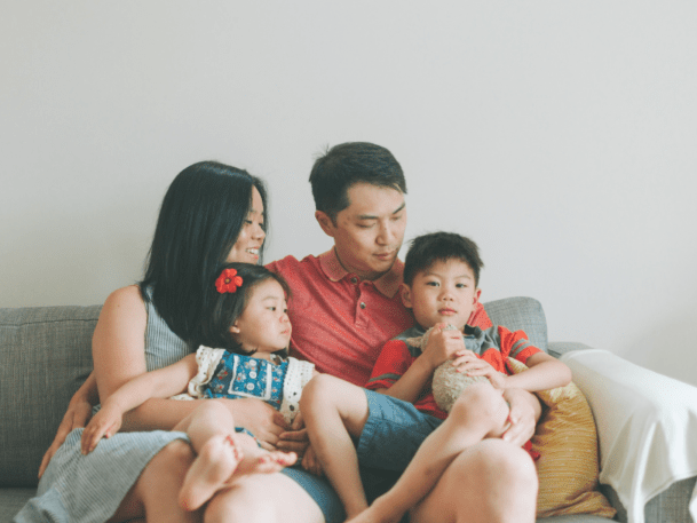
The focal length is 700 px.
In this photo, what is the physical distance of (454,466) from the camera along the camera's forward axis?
110cm

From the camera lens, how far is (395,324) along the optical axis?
5.21ft

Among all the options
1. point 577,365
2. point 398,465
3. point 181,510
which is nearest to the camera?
point 181,510

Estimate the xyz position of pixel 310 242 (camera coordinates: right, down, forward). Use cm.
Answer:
(-11, -5, 194)

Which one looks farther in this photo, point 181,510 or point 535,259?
point 535,259

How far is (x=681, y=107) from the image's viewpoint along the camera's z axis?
78.8 inches

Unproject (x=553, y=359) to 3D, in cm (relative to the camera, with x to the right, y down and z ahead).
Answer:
(41, 20, 142)

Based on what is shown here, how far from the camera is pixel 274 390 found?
139 cm

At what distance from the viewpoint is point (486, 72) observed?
197 centimetres

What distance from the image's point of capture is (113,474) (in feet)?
3.65

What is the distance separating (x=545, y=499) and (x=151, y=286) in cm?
89

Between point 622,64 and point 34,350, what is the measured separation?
5.60 feet

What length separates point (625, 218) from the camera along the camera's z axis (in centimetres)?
199

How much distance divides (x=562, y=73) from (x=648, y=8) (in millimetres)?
292

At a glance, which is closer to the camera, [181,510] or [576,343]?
[181,510]

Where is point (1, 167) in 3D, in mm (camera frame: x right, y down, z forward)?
(-952, -258, 1869)

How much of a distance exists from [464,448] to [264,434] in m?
0.38

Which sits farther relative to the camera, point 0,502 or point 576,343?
point 576,343

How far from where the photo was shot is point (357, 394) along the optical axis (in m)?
1.25

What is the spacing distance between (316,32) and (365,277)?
738 millimetres

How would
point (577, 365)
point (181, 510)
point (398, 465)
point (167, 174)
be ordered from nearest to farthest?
point (181, 510) → point (398, 465) → point (577, 365) → point (167, 174)

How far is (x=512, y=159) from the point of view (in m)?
1.98

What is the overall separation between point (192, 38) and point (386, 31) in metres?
0.53
